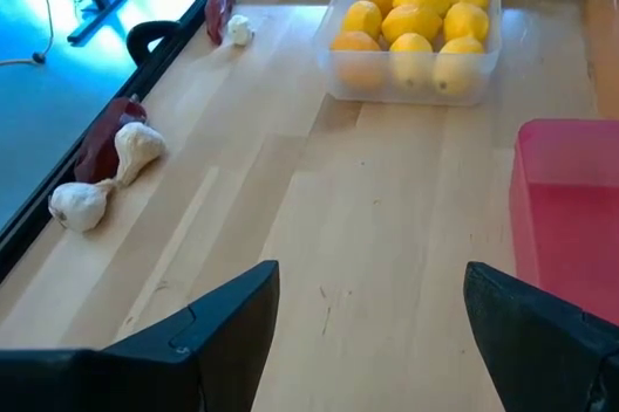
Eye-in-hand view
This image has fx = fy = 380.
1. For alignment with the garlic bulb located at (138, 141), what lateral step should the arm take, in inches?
9 inches left
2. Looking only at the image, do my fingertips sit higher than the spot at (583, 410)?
Yes
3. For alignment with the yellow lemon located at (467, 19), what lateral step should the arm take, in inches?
5 inches right
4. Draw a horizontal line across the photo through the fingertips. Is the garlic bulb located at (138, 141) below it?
No
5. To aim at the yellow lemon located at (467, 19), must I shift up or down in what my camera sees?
Up
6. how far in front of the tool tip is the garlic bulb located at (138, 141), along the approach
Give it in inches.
About 12 inches
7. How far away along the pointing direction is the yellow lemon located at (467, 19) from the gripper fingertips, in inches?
About 14 inches
